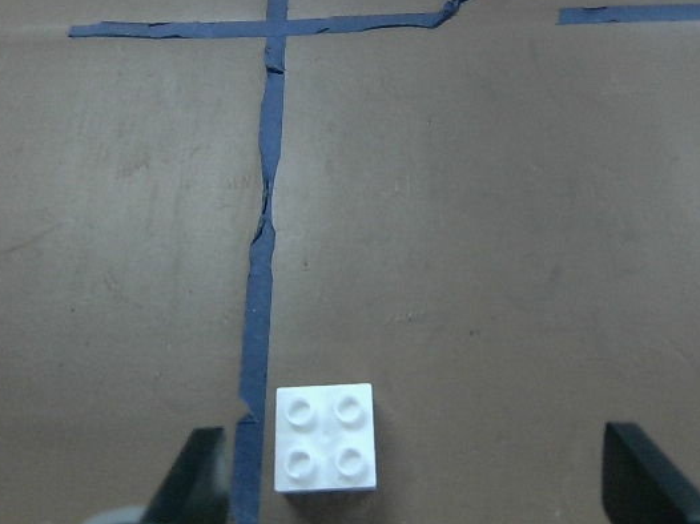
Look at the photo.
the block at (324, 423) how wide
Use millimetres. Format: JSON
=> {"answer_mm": 31}
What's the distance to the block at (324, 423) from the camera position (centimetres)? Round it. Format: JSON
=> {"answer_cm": 20}
